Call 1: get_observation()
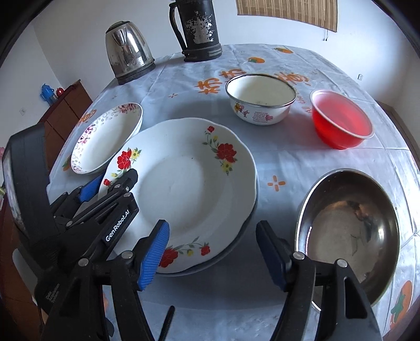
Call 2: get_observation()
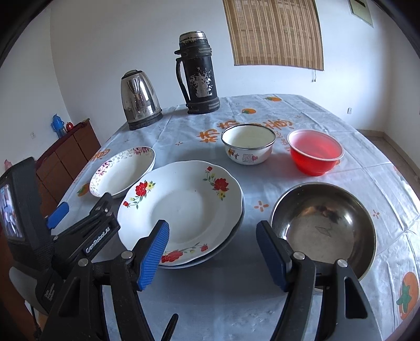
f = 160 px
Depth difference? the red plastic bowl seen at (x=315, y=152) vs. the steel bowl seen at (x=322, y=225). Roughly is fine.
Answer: 131mm
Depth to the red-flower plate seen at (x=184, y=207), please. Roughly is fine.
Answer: 240mm
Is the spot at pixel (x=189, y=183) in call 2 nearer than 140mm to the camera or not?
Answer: Nope
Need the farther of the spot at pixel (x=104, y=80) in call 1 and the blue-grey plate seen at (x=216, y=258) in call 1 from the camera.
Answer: The spot at pixel (x=104, y=80) in call 1
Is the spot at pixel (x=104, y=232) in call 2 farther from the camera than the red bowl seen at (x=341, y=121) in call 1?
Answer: Nope
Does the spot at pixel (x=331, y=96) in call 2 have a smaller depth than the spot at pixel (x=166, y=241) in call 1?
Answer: Nope
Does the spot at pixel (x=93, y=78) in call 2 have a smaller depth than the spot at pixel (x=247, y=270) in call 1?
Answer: Nope
